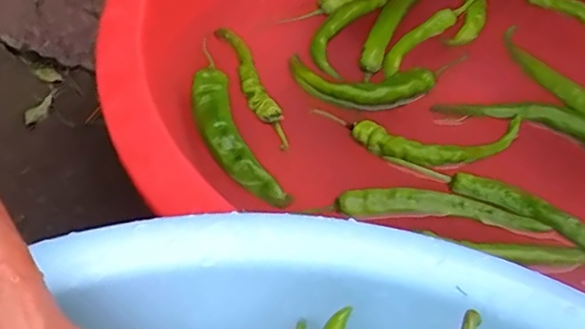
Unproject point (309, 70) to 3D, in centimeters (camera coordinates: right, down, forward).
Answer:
(1.6, -8.9, 53.7)

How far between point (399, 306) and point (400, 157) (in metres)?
0.225

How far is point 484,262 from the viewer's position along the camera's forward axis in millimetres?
262

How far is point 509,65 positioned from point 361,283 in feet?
1.279

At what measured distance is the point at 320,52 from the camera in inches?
21.78

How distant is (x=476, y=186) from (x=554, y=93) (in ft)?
0.497

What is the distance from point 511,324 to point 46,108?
0.513 meters

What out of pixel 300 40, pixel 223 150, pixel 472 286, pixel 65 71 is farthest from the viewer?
pixel 65 71

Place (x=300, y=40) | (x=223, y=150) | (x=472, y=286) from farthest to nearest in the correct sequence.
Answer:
1. (x=300, y=40)
2. (x=223, y=150)
3. (x=472, y=286)

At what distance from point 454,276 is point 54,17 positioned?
598 mm

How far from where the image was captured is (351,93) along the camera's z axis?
516 mm

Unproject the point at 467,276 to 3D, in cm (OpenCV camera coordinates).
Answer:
(7.9, 5.0, 25.5)

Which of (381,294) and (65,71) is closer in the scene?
(381,294)

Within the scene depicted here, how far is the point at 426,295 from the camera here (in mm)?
259

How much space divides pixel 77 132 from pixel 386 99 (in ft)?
1.052

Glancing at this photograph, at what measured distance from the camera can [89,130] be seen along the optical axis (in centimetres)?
59.6

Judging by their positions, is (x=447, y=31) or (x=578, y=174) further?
(x=447, y=31)

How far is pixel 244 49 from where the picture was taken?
1.817 feet

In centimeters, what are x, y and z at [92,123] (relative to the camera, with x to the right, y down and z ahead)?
(-21.5, -4.4, 60.5)

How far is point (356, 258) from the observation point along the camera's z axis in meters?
0.265

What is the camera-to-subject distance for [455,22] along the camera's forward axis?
586 millimetres

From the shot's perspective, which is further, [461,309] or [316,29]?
[316,29]

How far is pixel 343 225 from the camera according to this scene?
0.274 m
